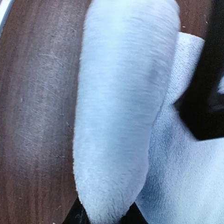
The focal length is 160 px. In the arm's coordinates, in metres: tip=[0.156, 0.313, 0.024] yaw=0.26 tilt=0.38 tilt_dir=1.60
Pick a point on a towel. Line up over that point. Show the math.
Towel: pixel (123, 117)
Going straight down, the gripper lands at: (102, 184)
Gap right in the image ≈ 0.009 m
Gap up in the image ≈ 0.052 m
Image right, in the arm's axes = (cos(yaw), sin(yaw)) = (cos(0.26), sin(0.26)) = (0.966, 0.257)
Image up, in the arm's axes = (-sin(yaw), cos(yaw)) = (-0.257, 0.966)
Move = gap right · image right + gap up · image up = 0.009 · (0.966, 0.257) + 0.052 · (-0.257, 0.966) = (-0.005, 0.053) m
Target = tip + move = (0.156, 0.313) + (-0.005, 0.053) = (0.151, 0.366) m
Distance to move = √((-0.005)² + 0.053²) = 0.053 m
Already lined up (within 0.02 m)? 0.053 ≥ 0.02, so no
